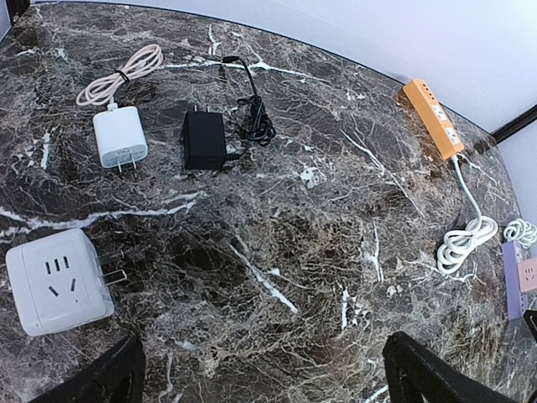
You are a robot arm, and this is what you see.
[request] If you pan a magnifier upward starting at the photo's bottom edge, which of the white cube adapter at (59, 281) or the white USB charger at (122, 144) does it pass over first?
[reply] the white cube adapter
[request] Would the black adapter at (204, 136) have to shift right in the image to move horizontally toward the white USB charger?
[reply] no
[request] If I tell a helper to swap the black adapter at (204, 136) with the white cube adapter at (59, 281), in which direction would they carry the black adapter at (204, 136) across the image, left or right?
[reply] left
[request] If you slide a sheet of paper up over the printed photo from its bottom edge, which of the white cube adapter at (59, 281) or the white USB charger gets hidden first?
[reply] the white cube adapter
[request] First claim: the white cube adapter at (59, 281) is nearer the camera than the black adapter at (204, 136). Second claim: the black adapter at (204, 136) is nearer the camera than the white cube adapter at (59, 281). Which is false, the second claim or the first claim?
[reply] the second claim
[request] Which side of the gripper, right or left, faces toward the white USB charger in the camera image?
[reply] left
